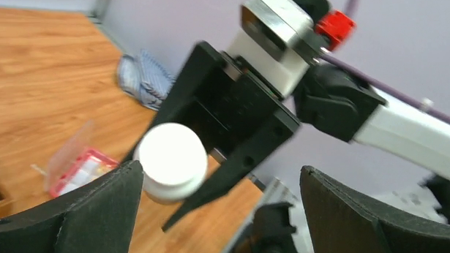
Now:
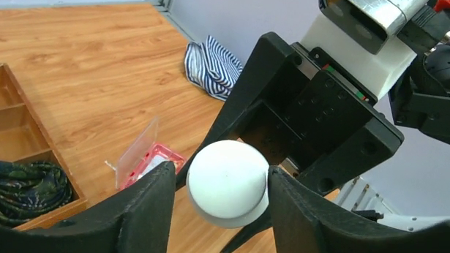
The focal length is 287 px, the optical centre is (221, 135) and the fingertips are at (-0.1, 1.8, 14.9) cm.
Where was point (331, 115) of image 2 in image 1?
[250, 108]
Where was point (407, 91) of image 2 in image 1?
[303, 95]
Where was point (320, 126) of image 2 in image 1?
[242, 117]
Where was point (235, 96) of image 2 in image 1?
[173, 93]
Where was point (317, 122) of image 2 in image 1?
[240, 115]
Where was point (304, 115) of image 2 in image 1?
[229, 110]
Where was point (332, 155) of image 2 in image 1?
[251, 139]
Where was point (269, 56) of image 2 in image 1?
[202, 59]
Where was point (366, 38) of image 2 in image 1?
[273, 49]
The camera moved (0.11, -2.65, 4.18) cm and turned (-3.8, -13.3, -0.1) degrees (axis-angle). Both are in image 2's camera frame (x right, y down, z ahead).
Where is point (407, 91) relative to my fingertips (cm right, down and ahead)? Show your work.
Same point in image 1: (303, 95)
Lens distortion: small, but the parallax is too slight for a reliable depth
Depth by eye ~ 21.5 cm
Right of the camera ~ 14.1 cm
Down from the camera ~ -3.3 cm
Offset = (right, down, depth) - fingertips = (14.1, -3.3, 21.5) - (-0.1, 1.8, 14.9) = (14.2, -5.1, 6.6) cm
Between the fingers? no
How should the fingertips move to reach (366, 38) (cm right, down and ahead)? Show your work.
Same point in image 1: (273, 49)
Lens distortion: too large to triangulate
Depth by eye ~ 14.4 cm
Right of the camera = (x - centre x) * depth / focal length = (366 - 221) * 14.4 / 287 = 7.3 cm
Down from the camera = (y - centre y) * depth / focal length = (38 - 135) * 14.4 / 287 = -4.9 cm
Offset = (right, down, depth) - fingertips = (7.3, -4.9, 14.4) - (-0.1, 1.8, 14.9) = (7.4, -6.7, -0.5) cm
Between the fingers? no
